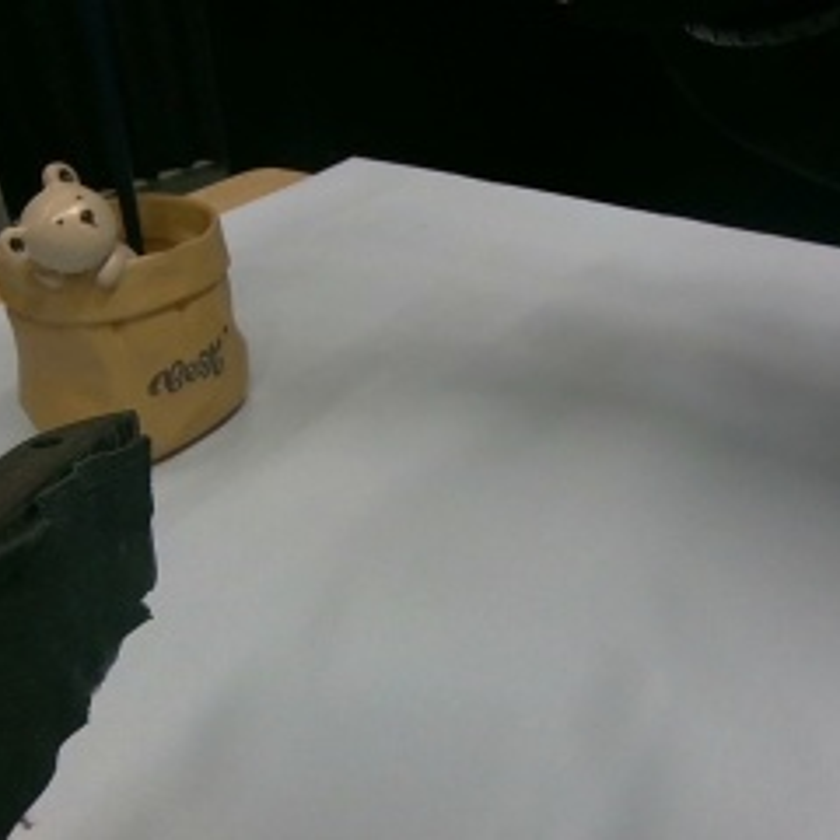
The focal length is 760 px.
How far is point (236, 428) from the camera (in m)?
0.304
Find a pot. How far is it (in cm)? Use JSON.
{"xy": [131, 334], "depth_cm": 25.5}
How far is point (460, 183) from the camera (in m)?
0.552
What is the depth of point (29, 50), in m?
2.033
